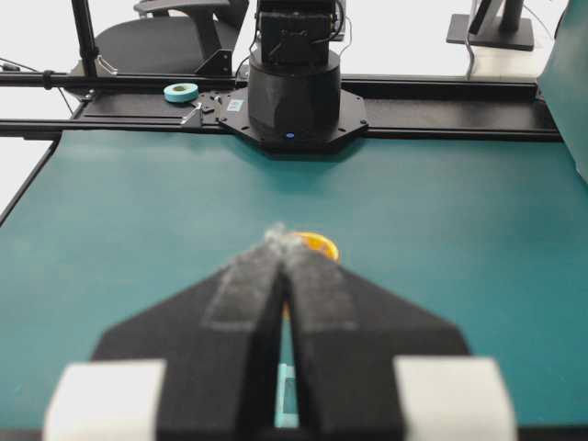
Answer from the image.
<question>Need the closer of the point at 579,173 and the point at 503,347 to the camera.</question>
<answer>Looks like the point at 503,347.</answer>
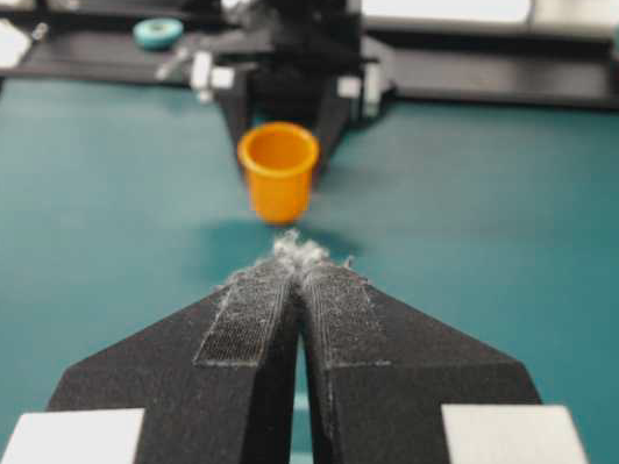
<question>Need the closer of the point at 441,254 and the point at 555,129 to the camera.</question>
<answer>Looks like the point at 441,254.</answer>
